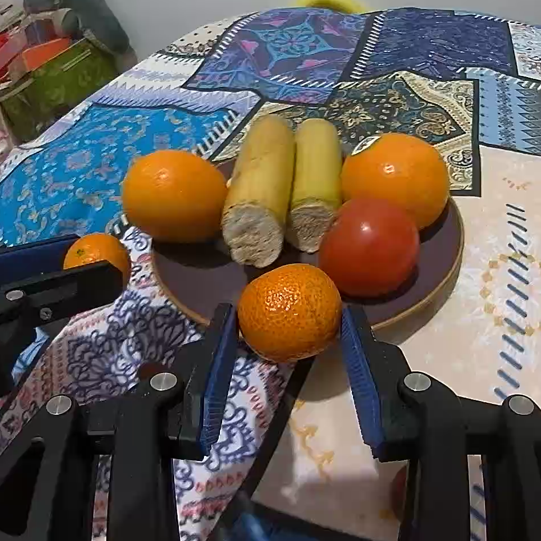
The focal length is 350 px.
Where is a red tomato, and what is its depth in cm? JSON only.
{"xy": [371, 247], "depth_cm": 15.1}
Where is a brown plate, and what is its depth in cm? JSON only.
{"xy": [199, 275], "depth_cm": 19.7}
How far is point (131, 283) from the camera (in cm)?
21.6
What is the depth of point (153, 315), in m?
0.199
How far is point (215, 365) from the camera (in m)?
0.086
